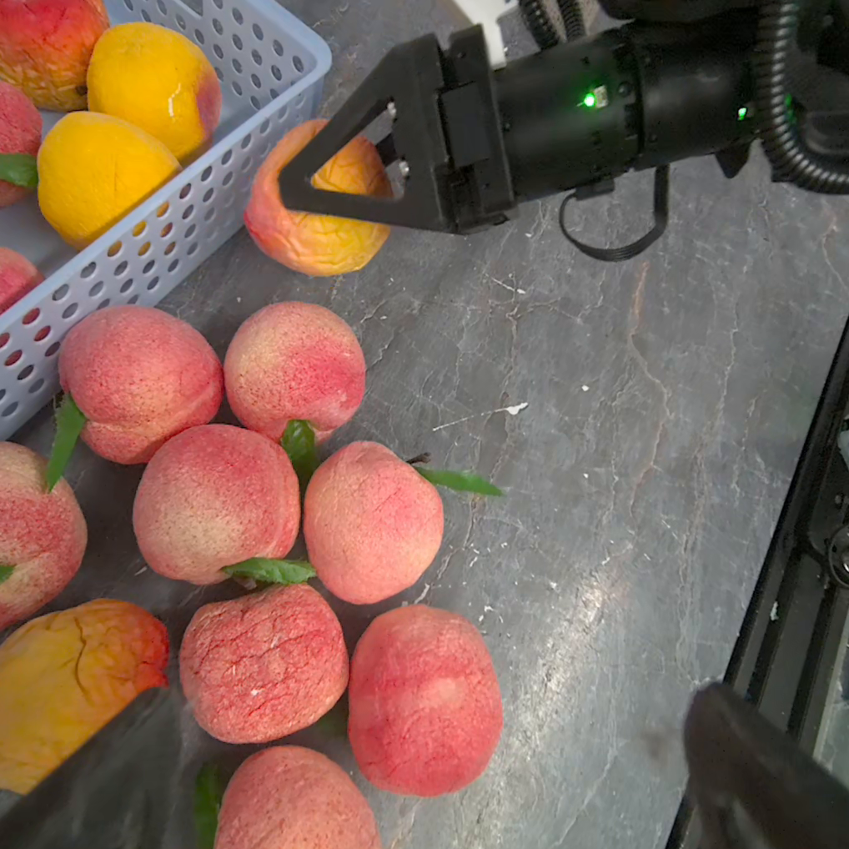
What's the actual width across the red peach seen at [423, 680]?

6.5 centimetres

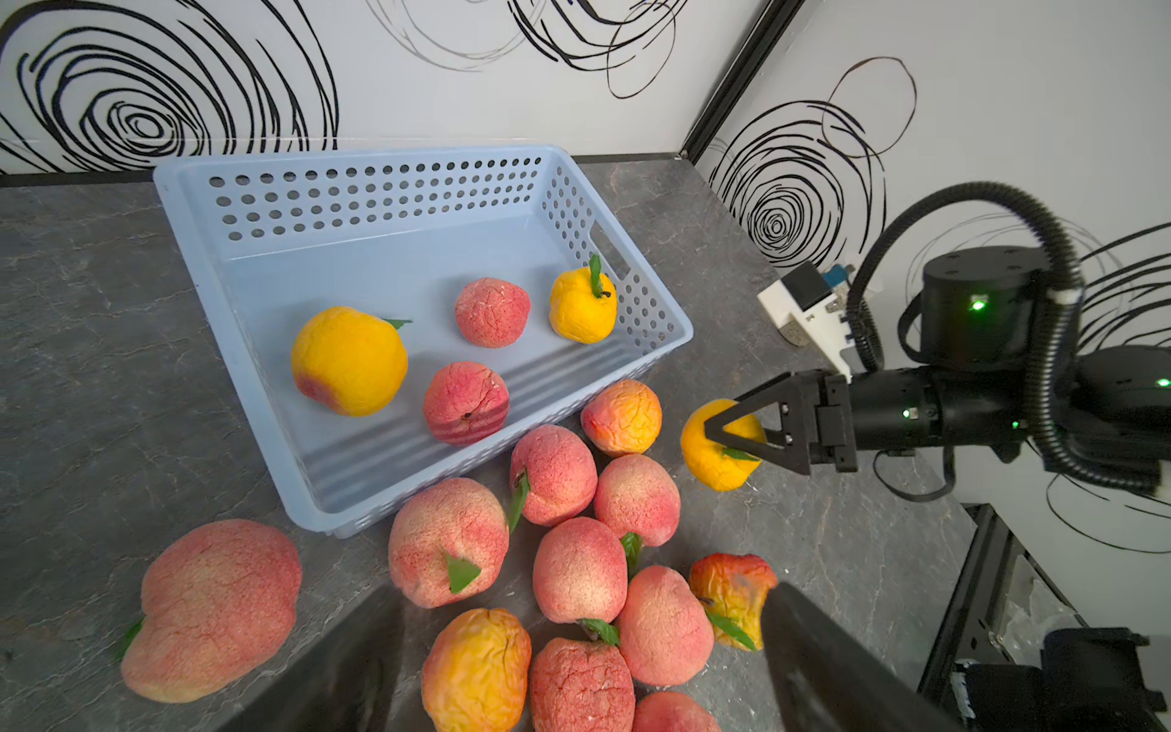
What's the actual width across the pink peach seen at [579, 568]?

6.2 centimetres

